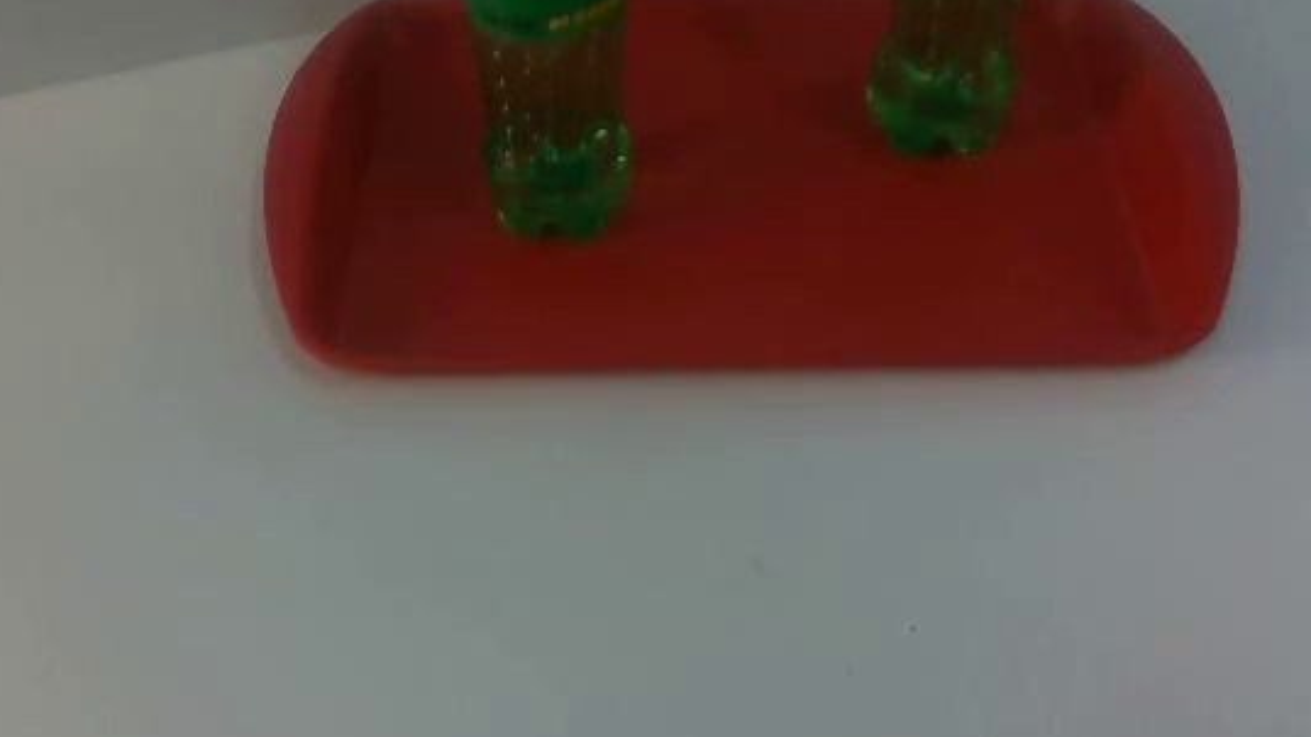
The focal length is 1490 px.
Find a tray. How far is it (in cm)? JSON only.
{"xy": [775, 269], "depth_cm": 59.5}
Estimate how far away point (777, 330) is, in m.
0.571
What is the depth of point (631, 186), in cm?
62.1
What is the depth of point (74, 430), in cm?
56.7
